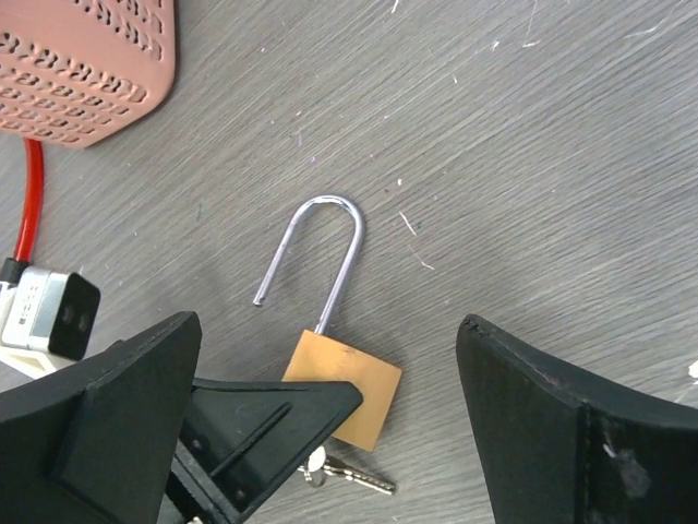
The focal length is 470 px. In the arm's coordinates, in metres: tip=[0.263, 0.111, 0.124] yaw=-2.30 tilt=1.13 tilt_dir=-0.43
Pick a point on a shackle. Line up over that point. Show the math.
Shackle: at (327, 199)
Going straight down, the gripper lands at: (443, 333)
Error right in the image: about -0.068 m
Error up in the image: about 0.082 m
Image right, in the arm's axes = (cos(yaw), sin(yaw)) = (cos(-2.30), sin(-2.30)) = (-0.666, -0.746)
Image up, in the arm's axes = (-sin(yaw), cos(yaw)) = (0.746, -0.666)
Move = error right * image right + error up * image up = -0.068 * (-0.666, -0.746) + 0.082 * (0.746, -0.666) = (0.106, -0.004) m
New position = tip + move = (0.263, 0.111) + (0.106, -0.004) = (0.369, 0.107) m
Length of the move = sqrt(0.106^2 + (-0.004)^2) = 0.106 m
Lined up before moving (within 0.02 m)? 0.106 >= 0.02, so no
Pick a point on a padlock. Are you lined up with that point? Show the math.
Padlock: at (324, 359)
Going straight down, the gripper lands at: (443, 333)
Error right in the image: about -0.055 m
Error up in the image: about -0.014 m
Image right, in the arm's axes = (cos(yaw), sin(yaw)) = (cos(-2.30), sin(-2.30)) = (-0.666, -0.746)
Image up, in the arm's axes = (-sin(yaw), cos(yaw)) = (0.746, -0.666)
Move = error right * image right + error up * image up = -0.055 * (-0.666, -0.746) + (-0.014) * (0.746, -0.666) = (0.026, 0.050) m
New position = tip + move = (0.263, 0.111) + (0.026, 0.050) = (0.289, 0.161) m
Length of the move = sqrt(0.026^2 + 0.050^2) = 0.056 m
Lined up (within 0.02 m)? 0.056 >= 0.02, so no
